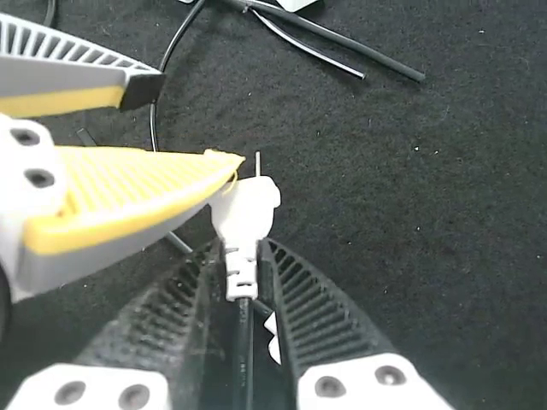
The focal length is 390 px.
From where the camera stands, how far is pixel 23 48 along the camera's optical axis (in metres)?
0.10

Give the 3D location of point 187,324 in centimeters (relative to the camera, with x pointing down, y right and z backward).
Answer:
(2.8, -1.8, -8.8)

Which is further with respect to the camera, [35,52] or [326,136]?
[326,136]

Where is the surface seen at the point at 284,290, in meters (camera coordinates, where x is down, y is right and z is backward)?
(0.025, 0.004, -0.105)

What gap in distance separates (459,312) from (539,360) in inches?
1.76

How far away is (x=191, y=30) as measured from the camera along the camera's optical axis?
224 millimetres

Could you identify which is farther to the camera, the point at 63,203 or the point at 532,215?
the point at 532,215

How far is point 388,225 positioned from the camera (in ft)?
0.66

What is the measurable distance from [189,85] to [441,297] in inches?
6.81

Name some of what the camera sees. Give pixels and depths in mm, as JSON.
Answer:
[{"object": "plug", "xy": [249, 204], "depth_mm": 128}]

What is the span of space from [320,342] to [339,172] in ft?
0.44

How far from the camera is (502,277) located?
7.81 inches

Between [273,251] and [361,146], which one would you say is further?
[361,146]

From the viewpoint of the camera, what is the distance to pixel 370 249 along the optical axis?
199 millimetres

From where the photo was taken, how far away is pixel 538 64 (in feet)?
0.75

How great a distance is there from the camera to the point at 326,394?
0.07 meters

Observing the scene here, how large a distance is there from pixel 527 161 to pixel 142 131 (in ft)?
0.69

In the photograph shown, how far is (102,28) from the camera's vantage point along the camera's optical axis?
22.2cm
